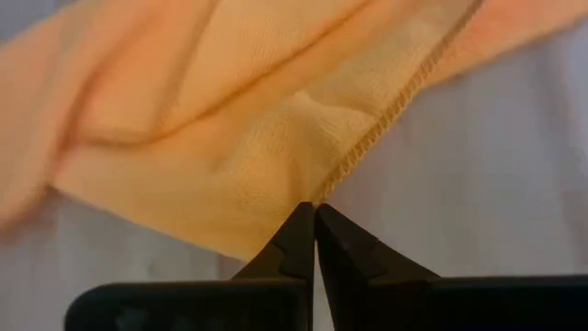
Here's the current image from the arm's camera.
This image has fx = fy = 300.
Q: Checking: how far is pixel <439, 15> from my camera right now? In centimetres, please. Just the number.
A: 14.0
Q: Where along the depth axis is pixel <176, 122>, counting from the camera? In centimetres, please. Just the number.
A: 15.1
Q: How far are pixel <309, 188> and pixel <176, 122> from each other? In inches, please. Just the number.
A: 3.0
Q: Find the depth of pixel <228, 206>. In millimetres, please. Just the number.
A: 136
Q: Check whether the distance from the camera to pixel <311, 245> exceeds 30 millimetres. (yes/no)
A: yes
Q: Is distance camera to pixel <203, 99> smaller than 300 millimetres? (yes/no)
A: yes
